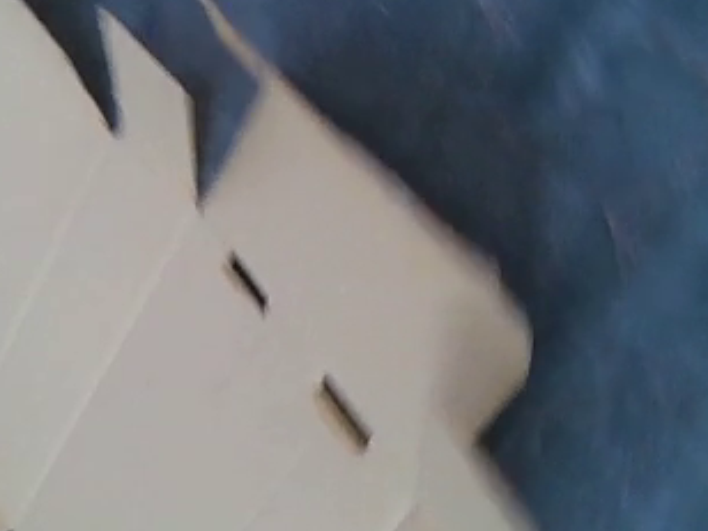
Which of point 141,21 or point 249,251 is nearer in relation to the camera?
point 249,251

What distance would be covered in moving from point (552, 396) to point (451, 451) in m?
0.025

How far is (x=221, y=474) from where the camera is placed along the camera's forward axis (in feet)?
0.797

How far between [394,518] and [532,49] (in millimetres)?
108

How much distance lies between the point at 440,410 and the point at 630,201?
0.060 metres

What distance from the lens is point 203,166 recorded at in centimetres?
24.4

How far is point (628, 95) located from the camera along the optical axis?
17.9 cm

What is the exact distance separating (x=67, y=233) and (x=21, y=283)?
3.1cm

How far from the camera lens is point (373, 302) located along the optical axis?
210mm

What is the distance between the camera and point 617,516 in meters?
0.191

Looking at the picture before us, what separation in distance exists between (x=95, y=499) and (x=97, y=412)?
0.097 ft

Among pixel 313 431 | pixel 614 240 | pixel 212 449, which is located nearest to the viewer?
pixel 614 240

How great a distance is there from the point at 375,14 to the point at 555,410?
0.096 metres

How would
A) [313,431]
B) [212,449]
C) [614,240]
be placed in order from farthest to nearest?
1. [212,449]
2. [313,431]
3. [614,240]

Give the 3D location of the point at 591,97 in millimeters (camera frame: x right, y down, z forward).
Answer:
(45, -32, 183)

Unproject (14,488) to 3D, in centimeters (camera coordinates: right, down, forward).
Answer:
(-12.1, 8.0, 30.6)

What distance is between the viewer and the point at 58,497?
0.291 m

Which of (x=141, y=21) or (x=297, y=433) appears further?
(x=141, y=21)

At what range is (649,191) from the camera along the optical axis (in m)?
0.179

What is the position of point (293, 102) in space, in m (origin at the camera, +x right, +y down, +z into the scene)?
(-0.015, -0.040, 0.222)

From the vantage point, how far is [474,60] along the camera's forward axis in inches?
7.71

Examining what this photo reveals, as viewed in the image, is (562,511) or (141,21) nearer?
(562,511)

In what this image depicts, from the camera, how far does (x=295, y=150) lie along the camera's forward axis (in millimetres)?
221
